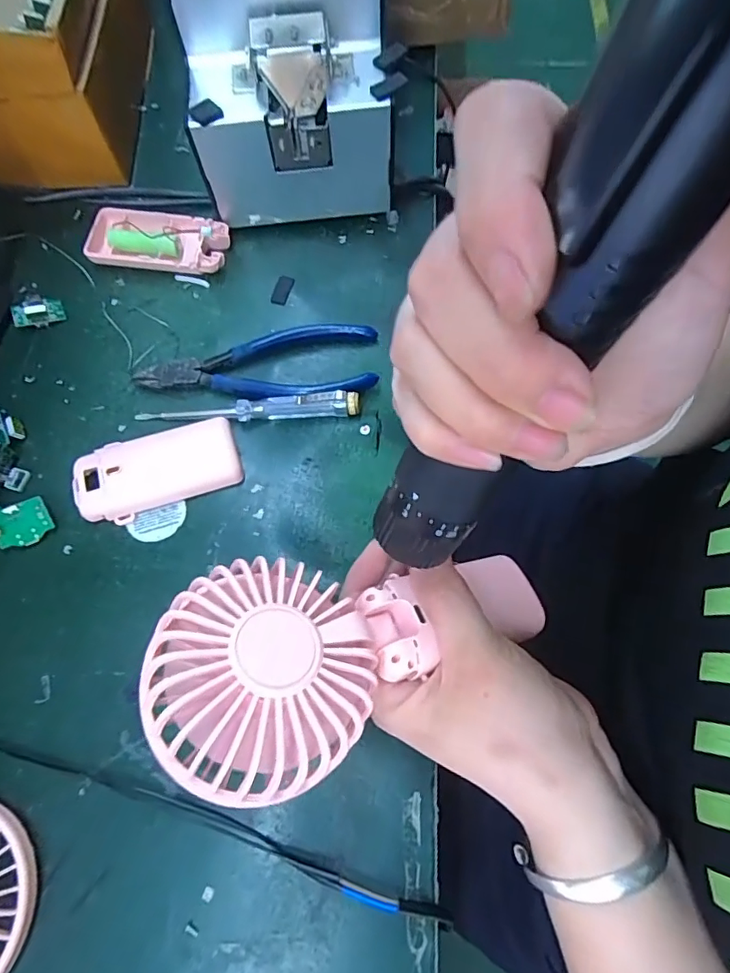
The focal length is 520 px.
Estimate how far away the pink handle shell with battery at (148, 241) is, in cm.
36.8
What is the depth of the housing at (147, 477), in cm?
30.5
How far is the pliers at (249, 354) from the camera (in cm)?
33.6
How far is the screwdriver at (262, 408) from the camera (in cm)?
31.7
